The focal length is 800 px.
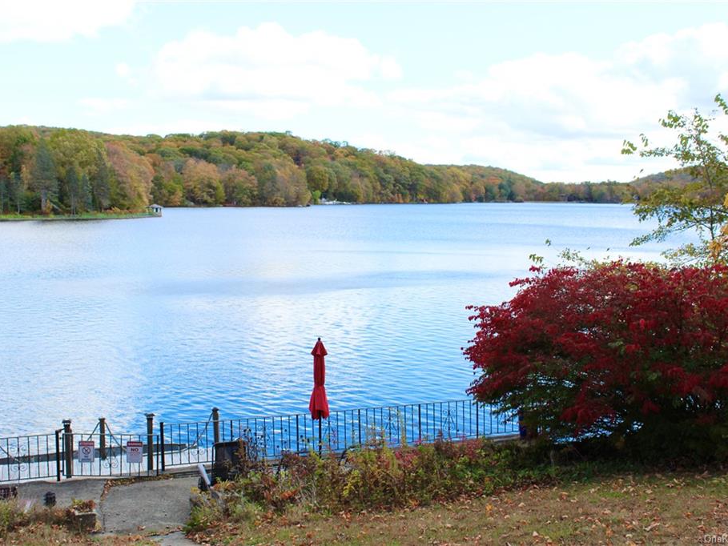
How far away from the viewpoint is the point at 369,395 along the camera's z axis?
86.6 feet

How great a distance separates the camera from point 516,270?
6423 cm

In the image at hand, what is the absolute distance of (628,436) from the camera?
1295cm

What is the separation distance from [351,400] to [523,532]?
56.3 feet

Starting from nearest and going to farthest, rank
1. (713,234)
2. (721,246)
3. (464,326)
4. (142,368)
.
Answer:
(721,246)
(713,234)
(142,368)
(464,326)

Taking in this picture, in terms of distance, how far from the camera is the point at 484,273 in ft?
203

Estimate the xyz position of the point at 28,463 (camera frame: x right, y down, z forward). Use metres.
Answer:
(-6.90, 3.93, 16.46)

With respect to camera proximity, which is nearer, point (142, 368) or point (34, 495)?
point (34, 495)

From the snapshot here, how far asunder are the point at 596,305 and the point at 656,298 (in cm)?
100

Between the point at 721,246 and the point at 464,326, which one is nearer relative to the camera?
the point at 721,246

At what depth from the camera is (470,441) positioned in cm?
1433

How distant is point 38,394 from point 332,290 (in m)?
27.1

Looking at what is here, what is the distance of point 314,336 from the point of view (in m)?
36.3

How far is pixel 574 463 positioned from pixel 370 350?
2073 cm

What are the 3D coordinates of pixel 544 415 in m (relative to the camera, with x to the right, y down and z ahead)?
(2.87, 2.27, 12.80)

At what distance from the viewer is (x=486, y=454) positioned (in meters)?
13.1

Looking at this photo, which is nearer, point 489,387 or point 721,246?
point 489,387

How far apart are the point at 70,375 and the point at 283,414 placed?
9.70m

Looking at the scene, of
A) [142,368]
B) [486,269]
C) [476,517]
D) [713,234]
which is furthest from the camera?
[486,269]

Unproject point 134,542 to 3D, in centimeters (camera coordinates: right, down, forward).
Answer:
(-303, 357, 1060)

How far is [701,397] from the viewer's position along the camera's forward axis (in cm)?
1160

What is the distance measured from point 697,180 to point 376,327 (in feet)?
62.6

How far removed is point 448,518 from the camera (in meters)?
10.1
